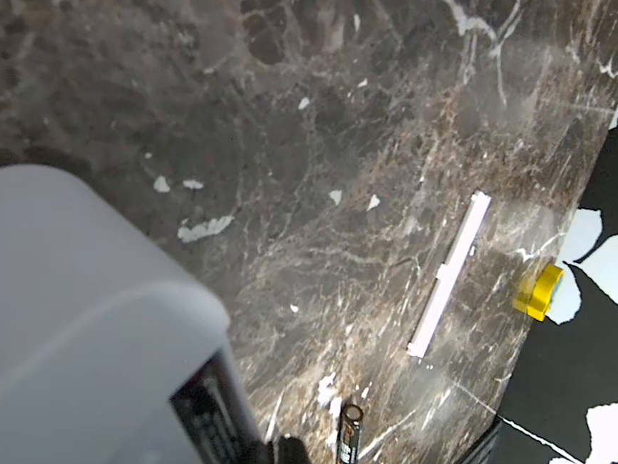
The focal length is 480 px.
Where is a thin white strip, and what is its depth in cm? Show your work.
Location: (472, 221)
Edges: (412, 356), (483, 193)
Apparent span = sqrt((483 - 412)^2 + (356 - 193)^2) = 178 px
Actual span: about 9.7 cm
Depth = focal length * actual span / apparent span = 480 * 9.7 / 178 = 26.2 cm
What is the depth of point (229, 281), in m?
0.142
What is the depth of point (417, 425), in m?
0.344
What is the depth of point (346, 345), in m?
0.215
